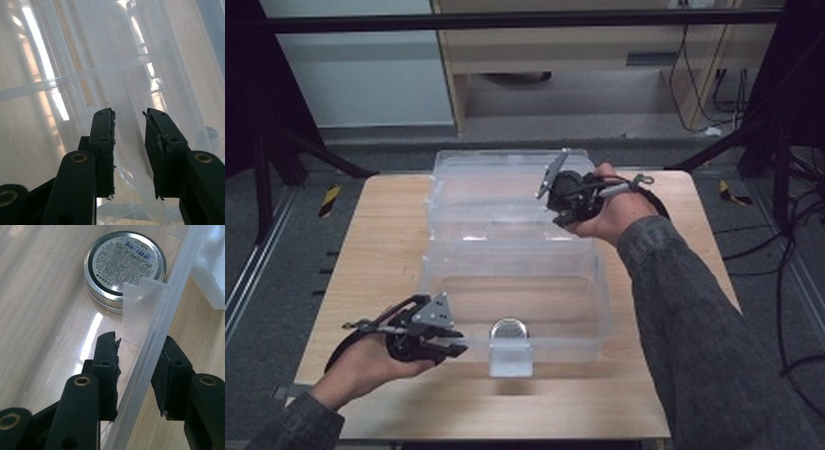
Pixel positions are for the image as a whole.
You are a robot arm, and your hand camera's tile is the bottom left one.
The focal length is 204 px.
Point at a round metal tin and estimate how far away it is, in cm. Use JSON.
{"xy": [125, 262], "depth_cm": 16.6}
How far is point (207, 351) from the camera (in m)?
0.171
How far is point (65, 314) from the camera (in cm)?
18.4
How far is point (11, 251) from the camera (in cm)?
20.5
